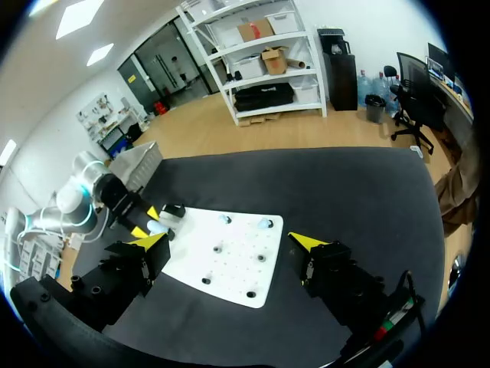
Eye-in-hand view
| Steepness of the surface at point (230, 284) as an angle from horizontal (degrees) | 1 deg |
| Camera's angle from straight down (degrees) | 43 deg |
